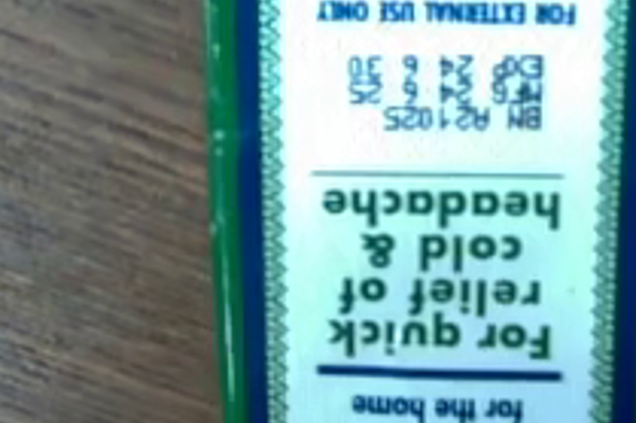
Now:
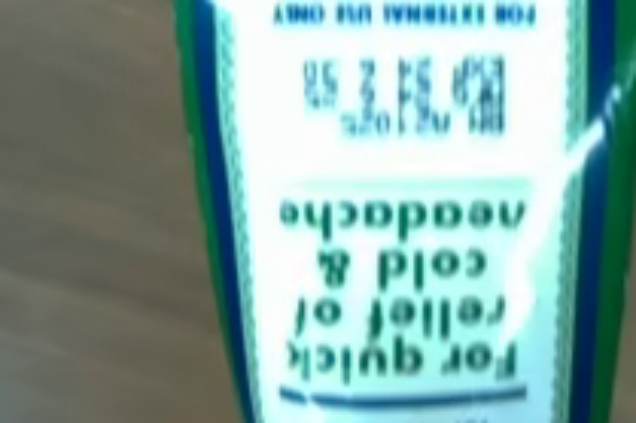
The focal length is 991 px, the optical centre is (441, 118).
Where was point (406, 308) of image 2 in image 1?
moved
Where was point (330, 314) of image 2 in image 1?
moved
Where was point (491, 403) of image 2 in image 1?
moved
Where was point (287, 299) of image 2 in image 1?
moved
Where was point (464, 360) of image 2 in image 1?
moved
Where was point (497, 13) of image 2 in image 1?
moved
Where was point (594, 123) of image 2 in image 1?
moved
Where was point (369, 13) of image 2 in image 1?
moved
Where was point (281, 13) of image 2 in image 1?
moved
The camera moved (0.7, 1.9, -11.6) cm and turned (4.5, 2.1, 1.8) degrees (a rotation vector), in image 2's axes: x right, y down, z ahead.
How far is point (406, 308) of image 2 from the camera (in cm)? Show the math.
Match in image 1: it moved, so can't triangulate
Depth: about 6.4 cm
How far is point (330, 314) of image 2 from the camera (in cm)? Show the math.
Match in image 1: it moved, so can't triangulate
Depth: about 6.4 cm
